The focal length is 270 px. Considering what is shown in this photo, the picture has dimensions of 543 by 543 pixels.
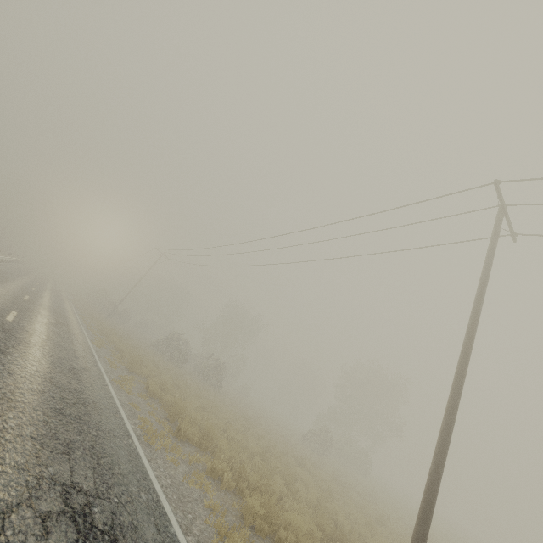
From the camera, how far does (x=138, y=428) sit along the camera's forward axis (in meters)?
7.86

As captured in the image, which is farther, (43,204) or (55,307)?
(43,204)

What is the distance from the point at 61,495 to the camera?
141 inches

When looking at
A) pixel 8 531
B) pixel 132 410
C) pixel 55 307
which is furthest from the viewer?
pixel 55 307

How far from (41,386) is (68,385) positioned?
3.69 feet

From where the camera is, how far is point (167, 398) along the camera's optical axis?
12.3 meters

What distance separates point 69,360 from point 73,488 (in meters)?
7.13

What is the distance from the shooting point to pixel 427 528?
6.01 metres

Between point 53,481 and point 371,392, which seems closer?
point 53,481

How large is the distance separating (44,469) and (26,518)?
3.29ft

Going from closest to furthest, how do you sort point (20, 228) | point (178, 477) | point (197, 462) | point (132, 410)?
point (178, 477), point (197, 462), point (132, 410), point (20, 228)

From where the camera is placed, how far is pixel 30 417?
15.8ft

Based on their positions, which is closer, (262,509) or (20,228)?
(262,509)

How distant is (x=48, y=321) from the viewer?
44.5 ft

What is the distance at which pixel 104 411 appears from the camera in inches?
281

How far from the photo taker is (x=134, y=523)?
3.92 meters

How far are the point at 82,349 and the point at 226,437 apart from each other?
769 cm

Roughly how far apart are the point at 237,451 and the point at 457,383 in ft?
26.8

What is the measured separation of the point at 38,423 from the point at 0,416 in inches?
23.9

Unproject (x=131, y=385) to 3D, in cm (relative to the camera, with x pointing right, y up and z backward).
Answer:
(-606, -492, -1171)
